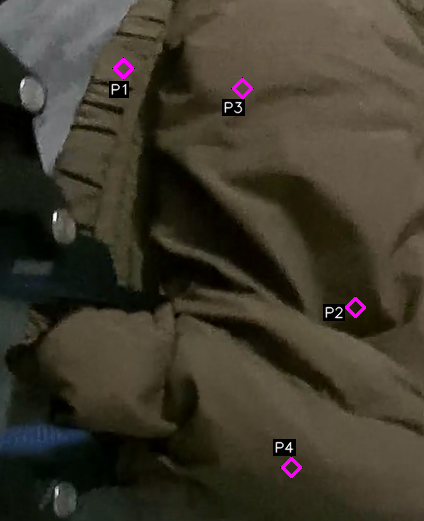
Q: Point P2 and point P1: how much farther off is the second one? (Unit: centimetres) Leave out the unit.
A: 3.4
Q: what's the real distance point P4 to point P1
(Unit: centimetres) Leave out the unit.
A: 15.6
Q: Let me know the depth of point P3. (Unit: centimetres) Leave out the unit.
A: 15.0
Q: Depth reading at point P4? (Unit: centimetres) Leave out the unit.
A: 9.3
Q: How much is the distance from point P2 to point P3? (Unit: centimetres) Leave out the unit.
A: 8.4
